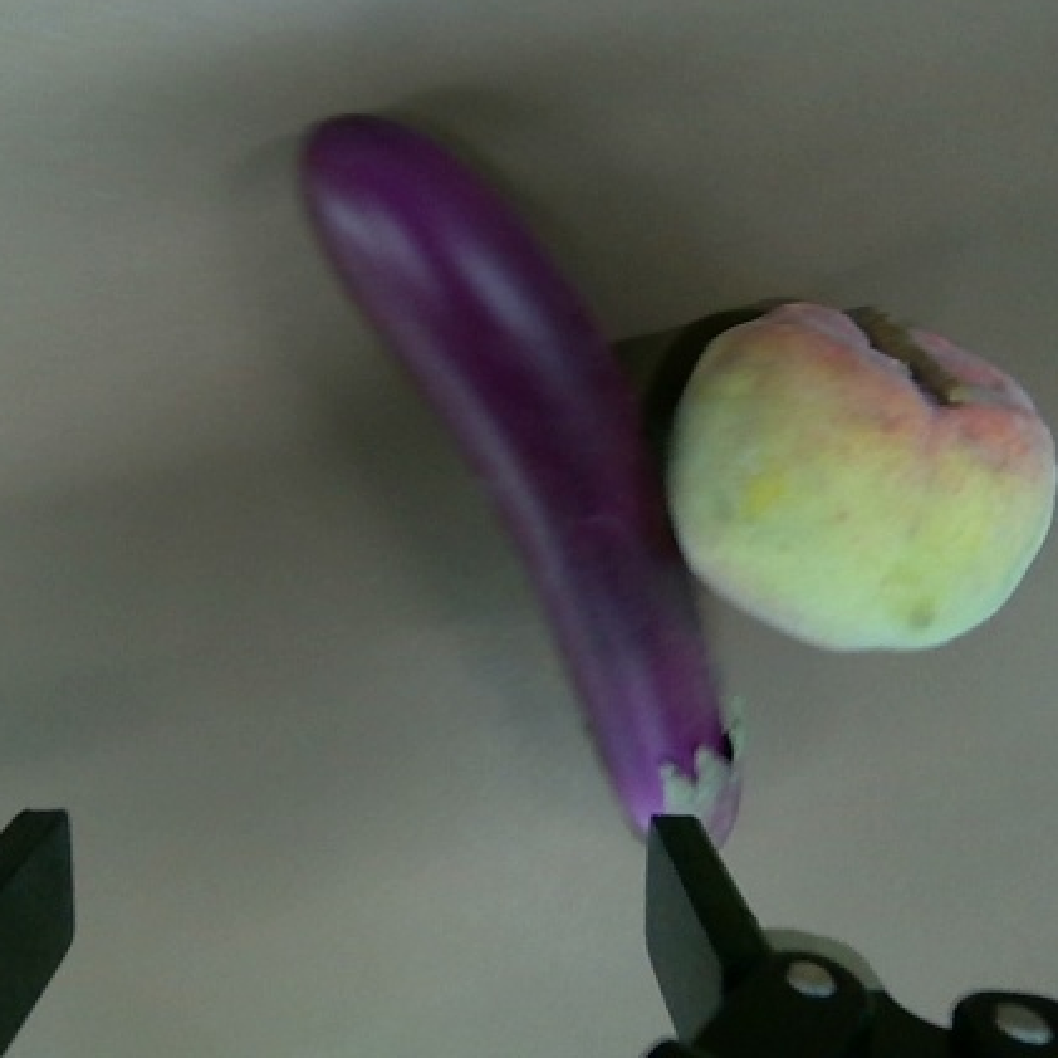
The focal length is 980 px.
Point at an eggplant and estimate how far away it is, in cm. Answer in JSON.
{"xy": [518, 443], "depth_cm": 21.4}
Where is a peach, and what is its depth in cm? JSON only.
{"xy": [863, 481], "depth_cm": 18.9}
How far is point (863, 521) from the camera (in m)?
0.19
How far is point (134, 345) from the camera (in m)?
0.23
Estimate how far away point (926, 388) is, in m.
0.20
